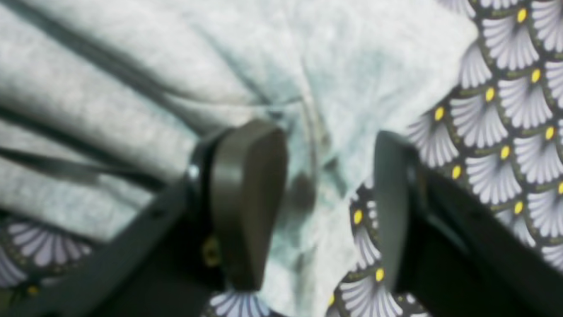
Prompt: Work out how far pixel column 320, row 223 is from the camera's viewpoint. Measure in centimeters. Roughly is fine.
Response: 16

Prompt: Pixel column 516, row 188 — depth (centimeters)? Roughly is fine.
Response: 18

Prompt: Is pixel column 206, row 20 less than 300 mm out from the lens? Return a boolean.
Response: true

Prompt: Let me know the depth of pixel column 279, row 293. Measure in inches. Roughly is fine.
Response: 7

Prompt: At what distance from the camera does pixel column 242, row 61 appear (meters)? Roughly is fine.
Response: 0.14

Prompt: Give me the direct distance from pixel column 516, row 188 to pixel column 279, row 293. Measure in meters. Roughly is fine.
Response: 0.13

